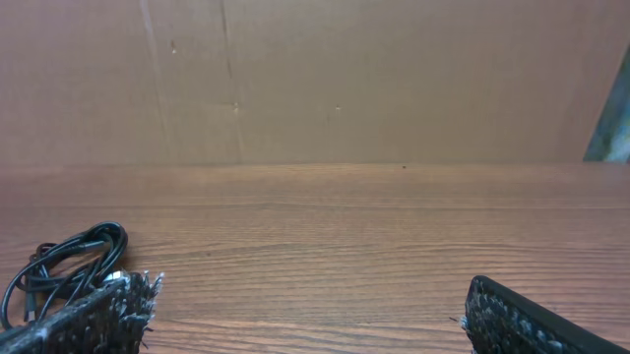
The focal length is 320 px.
What is the depth value of the spot at (217, 324)?
30.5 centimetres

If I'm looking through this camera, how far away is the spot at (471, 57)?
54.4 centimetres

Depth of the spot at (564, 313) from the viewer?
30.1 centimetres

Can you see whether the spot at (103, 262) or the spot at (562, 33) is farther from the camera?
the spot at (562, 33)

How far off is the spot at (471, 57) from the spot at (564, 313)?
41.4 centimetres

